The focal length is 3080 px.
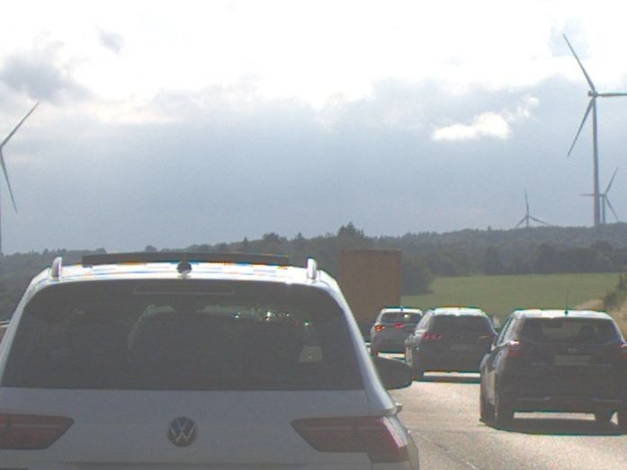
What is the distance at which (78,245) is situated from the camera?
1065 cm

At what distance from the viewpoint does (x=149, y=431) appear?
35.2 ft

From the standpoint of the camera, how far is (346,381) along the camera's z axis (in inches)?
426

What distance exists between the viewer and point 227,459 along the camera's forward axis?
11.0 meters

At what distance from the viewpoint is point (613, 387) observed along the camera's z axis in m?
37.2

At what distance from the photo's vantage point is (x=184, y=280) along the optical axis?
1118 cm

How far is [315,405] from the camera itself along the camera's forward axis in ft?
35.4
